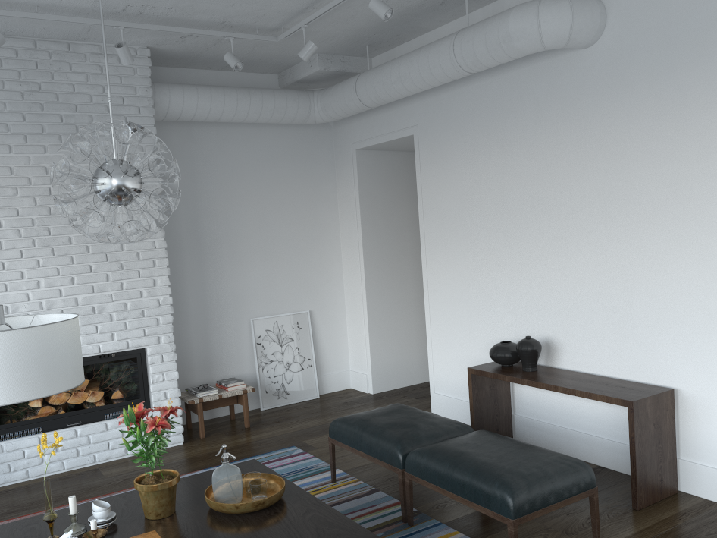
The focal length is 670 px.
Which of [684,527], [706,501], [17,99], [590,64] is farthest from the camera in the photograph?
[17,99]

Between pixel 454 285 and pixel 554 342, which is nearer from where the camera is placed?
pixel 554 342

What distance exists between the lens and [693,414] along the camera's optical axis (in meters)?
3.85

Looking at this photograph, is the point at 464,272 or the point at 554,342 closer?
the point at 554,342

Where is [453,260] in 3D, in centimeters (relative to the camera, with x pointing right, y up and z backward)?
(78, 7, -551)

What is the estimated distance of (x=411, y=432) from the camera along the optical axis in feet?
12.8

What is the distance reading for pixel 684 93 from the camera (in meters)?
3.73

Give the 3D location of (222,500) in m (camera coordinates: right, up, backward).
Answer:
(-0.64, -1.08, -3.14)

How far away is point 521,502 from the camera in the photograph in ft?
9.97

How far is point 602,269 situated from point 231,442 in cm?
319

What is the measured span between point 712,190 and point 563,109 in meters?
1.16

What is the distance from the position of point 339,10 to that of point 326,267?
9.17ft

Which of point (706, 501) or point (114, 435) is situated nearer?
point (706, 501)

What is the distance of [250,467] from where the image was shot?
368 cm

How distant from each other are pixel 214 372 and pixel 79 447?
4.81 ft

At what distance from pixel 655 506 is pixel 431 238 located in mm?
2729

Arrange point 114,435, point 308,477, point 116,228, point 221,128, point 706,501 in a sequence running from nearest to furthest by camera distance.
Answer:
point 116,228 < point 706,501 < point 308,477 < point 114,435 < point 221,128

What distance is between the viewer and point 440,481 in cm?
344

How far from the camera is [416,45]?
566 centimetres

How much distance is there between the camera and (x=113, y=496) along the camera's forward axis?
11.2 feet

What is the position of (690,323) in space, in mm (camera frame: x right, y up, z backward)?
(1882, -310, -3816)

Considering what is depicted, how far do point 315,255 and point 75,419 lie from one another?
2.77 m

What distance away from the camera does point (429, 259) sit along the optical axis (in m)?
5.78
